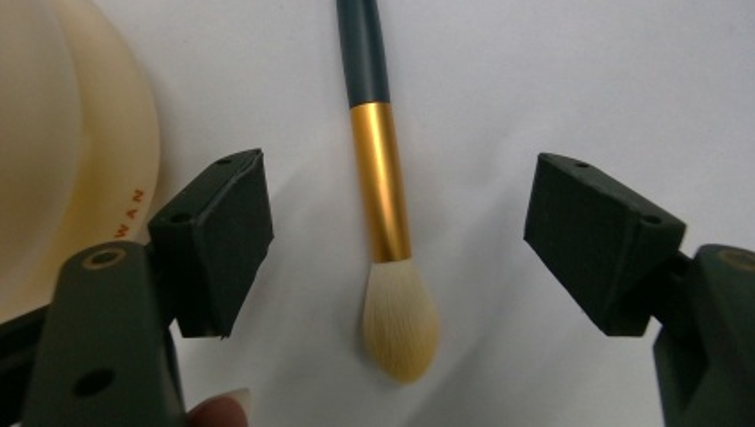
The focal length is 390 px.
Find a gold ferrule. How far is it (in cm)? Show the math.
Location: (378, 164)
Edges: (370, 103), (392, 259)
Size in pixels = √((392 − 370)² + (259 − 103)²) = 158 px
Actual size ≈ 4.7 cm
Depth = focal length × actual size ÷ size in pixels = 390 × 4.7 ÷ 158 = 11.6 cm
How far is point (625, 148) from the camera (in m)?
0.13
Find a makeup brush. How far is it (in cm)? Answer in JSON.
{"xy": [399, 322], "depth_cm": 10.9}
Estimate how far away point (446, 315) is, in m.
0.13
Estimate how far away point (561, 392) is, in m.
0.13
